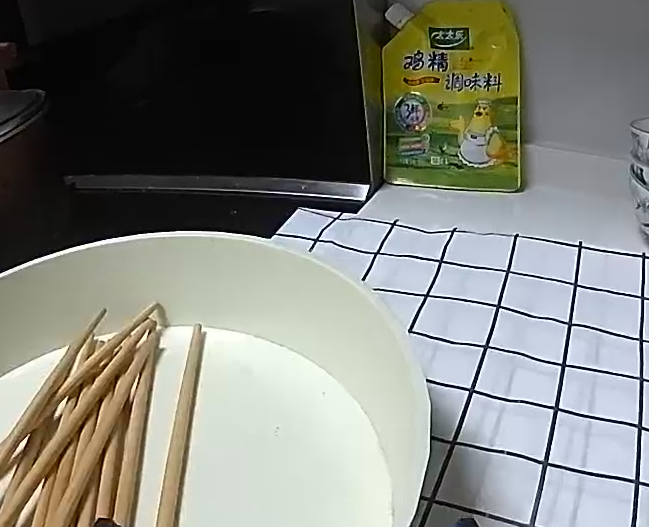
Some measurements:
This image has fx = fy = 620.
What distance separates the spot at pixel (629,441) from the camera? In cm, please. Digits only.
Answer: 27.4
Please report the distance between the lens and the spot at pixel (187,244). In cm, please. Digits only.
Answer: 32.8
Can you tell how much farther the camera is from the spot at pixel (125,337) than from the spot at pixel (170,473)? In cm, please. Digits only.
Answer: 7.7
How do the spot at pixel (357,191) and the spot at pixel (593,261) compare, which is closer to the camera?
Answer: spot at pixel (593,261)
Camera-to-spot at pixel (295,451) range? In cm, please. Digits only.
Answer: 25.9
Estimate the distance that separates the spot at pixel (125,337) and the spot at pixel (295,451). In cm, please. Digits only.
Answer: 12.5
